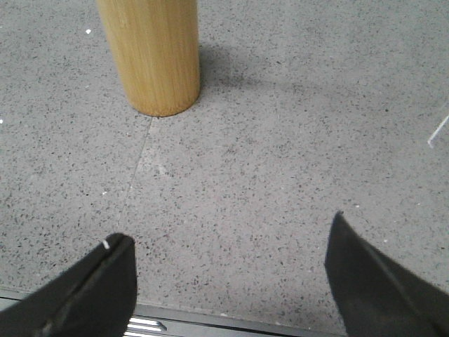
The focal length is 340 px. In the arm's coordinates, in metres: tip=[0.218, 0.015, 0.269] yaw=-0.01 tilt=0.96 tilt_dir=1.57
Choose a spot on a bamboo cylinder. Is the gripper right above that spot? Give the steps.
Bamboo cylinder: pixel (151, 34)
Going straight down, the gripper lands at: (233, 333)
Error right in the image ≈ -0.058 m
Error up in the image ≈ 0.194 m
Image right, in the arm's axes = (cos(yaw), sin(yaw)) = (cos(-0.01), sin(-0.01)) = (1.000, -0.010)
Image up, in the arm's axes = (-sin(yaw), cos(yaw)) = (0.010, 1.000)
Move = error right * image right + error up * image up = -0.058 * (1.000, -0.010) + 0.194 * (0.010, 1.000) = (-0.056, 0.195) m
New position = tip + move = (0.218, 0.015) + (-0.056, 0.195) = (0.162, 0.210) m
Length of the move = sqrt((-0.056)^2 + 0.195^2) = 0.203 m
Lined up (within 0.02 m)? 0.203 >= 0.02, so no
